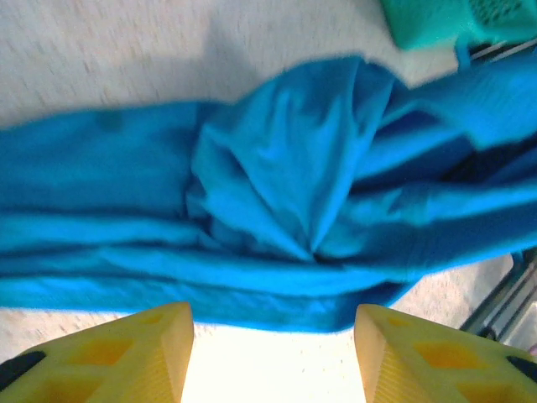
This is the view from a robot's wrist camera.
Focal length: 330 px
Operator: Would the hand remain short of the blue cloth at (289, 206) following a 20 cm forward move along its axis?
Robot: No.
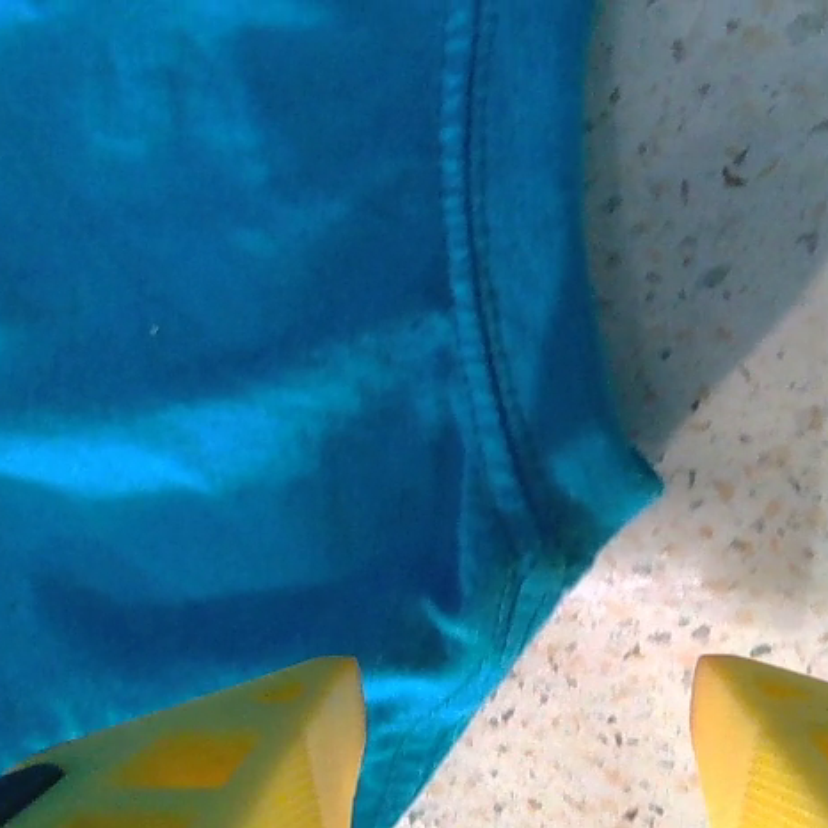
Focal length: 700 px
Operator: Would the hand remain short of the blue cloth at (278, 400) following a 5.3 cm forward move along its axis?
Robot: No.
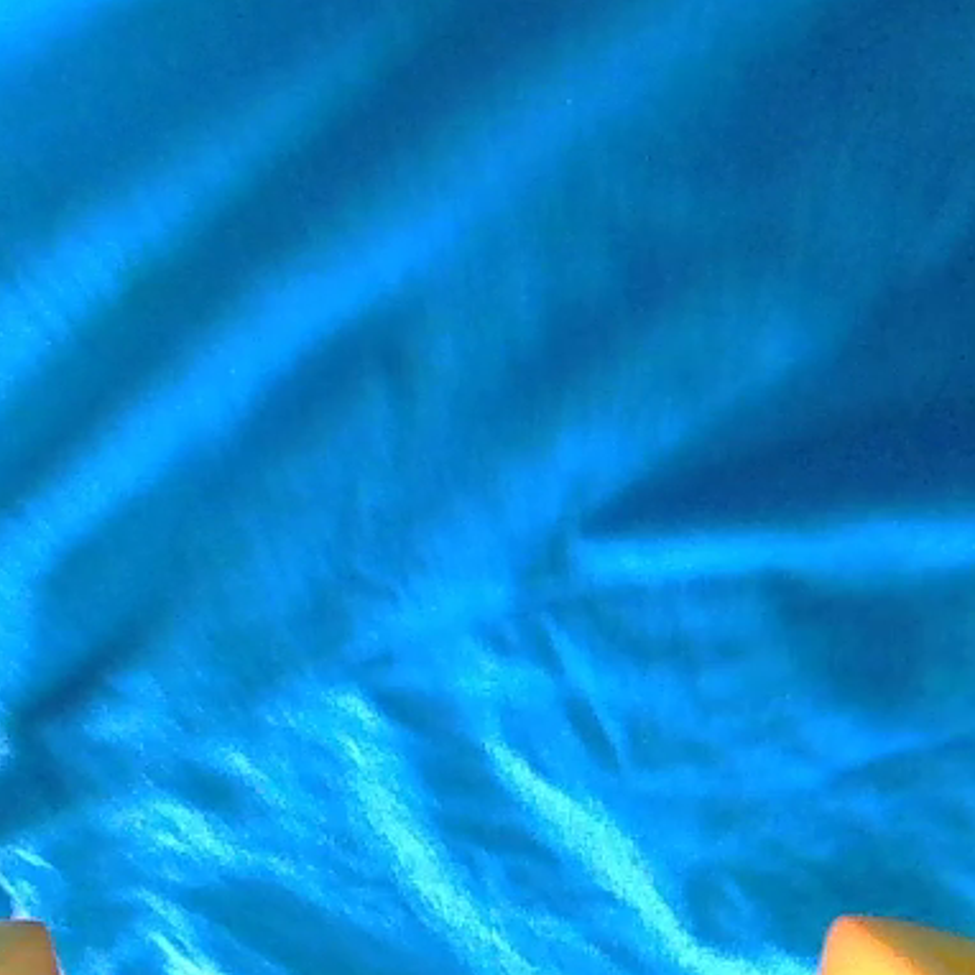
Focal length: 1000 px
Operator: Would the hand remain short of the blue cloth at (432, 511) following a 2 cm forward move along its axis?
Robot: Yes.
